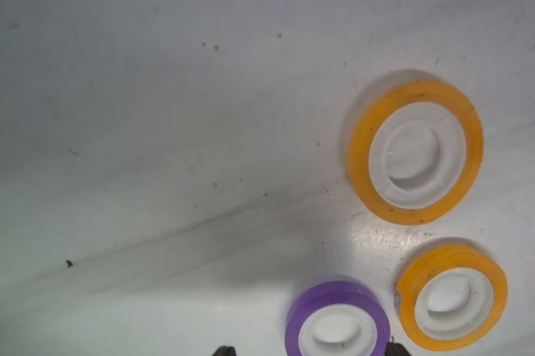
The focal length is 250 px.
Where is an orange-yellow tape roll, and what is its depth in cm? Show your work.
Pixel: (451, 257)
Edge pixels: (401, 302), (507, 292)
Size in pixels = sqrt((507 - 401)^2 + (302 - 292)^2) = 106 px
Real size: about 5.6 cm
Distance = focal length * real size / size in pixels = 250 * 5.6 / 106 = 13.2 cm
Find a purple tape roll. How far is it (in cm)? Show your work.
Pixel: (340, 295)
Edge pixels: (286, 331), (390, 331)
Size in pixels = 390 - 286 = 104 px
Real size: about 5.4 cm
Distance = focal length * real size / size in pixels = 250 * 5.4 / 104 = 13.0 cm
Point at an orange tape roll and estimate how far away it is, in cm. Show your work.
Pixel: (440, 325)
Edge pixels: (401, 302), (507, 292)
Size in pixels = sqrt((507 - 401)^2 + (302 - 292)^2) = 106 px
Real size: about 5.6 cm
Distance = focal length * real size / size in pixels = 250 * 5.6 / 106 = 13.2 cm
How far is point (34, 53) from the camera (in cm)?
8.9
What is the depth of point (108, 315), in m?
0.125
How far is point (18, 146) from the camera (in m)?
0.098
